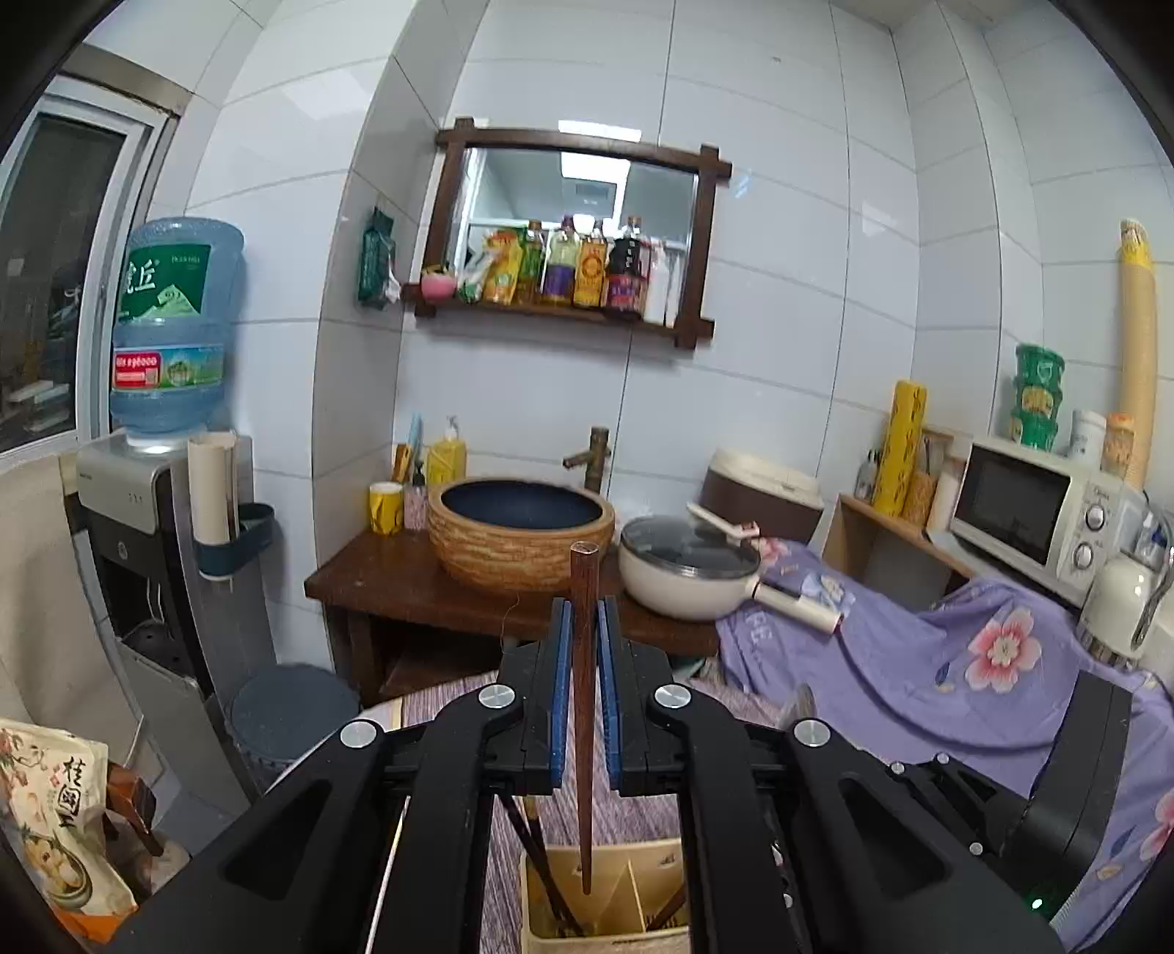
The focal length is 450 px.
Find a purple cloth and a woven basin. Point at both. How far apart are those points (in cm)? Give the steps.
Purple cloth: at (902, 704), depth ≈ 58.0 cm
Woven basin: at (503, 534), depth ≈ 74.3 cm
Offset across the image ≈ 75.4 cm
Depth offset = 74.3 - 58.0 = 16.3 cm
Straight-line distance = sqrt(offset across the image^2 + depth offset^2) = sqrt(75.4^2 + 16.3^2) = 77.1 cm
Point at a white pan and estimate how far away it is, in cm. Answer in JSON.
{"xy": [679, 568], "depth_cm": 76.2}
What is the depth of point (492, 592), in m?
0.81
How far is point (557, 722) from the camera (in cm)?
7.6
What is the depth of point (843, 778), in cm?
5.3
